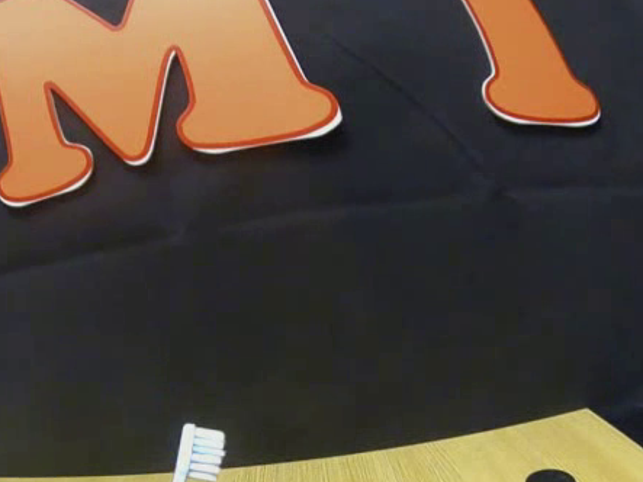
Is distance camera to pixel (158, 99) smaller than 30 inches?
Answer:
yep
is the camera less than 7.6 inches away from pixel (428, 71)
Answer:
nope
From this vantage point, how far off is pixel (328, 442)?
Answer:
18.6 inches
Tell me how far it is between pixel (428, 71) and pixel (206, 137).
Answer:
8.9 inches
